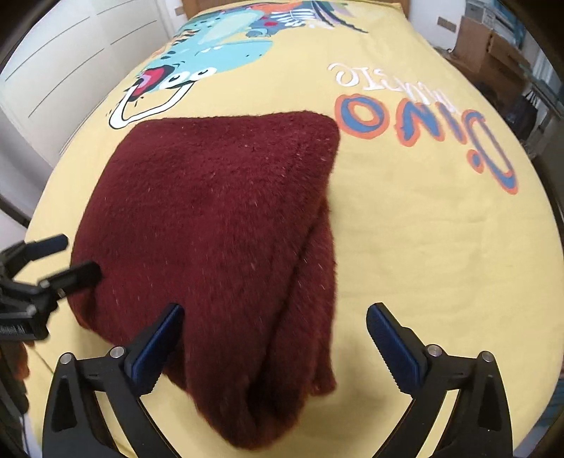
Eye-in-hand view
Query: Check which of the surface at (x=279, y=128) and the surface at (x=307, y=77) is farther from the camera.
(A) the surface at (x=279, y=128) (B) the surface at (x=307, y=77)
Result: B
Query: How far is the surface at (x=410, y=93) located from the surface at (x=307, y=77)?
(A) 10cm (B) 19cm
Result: B
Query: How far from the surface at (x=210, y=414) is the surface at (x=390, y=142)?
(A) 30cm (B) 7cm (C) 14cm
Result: A
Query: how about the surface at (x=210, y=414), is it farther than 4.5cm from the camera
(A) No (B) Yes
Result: B
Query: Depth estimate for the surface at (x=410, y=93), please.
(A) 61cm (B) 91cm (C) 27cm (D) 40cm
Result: C
